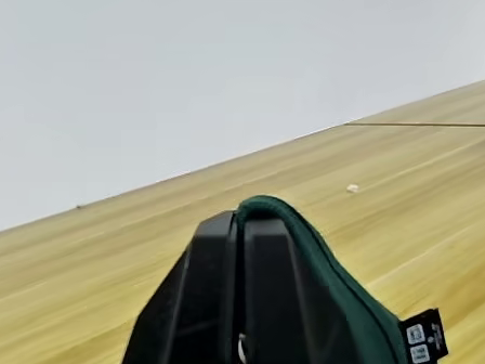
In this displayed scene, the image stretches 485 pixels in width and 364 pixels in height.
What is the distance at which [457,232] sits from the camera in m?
0.396

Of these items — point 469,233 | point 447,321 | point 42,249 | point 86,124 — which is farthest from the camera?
point 86,124

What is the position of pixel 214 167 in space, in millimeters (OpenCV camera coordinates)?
(-72, -38, 844)

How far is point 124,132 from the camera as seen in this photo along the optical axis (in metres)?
0.752

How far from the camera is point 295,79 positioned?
0.880 m

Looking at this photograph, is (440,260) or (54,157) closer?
(440,260)

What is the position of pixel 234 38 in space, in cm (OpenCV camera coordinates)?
(-2.0, -34.8, 79.8)

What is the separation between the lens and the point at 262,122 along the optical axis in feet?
2.927

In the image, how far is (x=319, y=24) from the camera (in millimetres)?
861

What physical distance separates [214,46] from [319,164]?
37.6 cm

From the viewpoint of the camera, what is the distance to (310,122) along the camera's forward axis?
0.959 m

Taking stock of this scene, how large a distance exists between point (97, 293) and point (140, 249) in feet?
0.324

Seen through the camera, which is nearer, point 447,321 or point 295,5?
point 447,321

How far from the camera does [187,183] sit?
2.488 ft

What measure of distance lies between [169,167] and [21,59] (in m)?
0.372

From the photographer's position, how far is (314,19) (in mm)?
853

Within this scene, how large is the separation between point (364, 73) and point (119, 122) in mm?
679

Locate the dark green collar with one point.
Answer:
[373, 339]
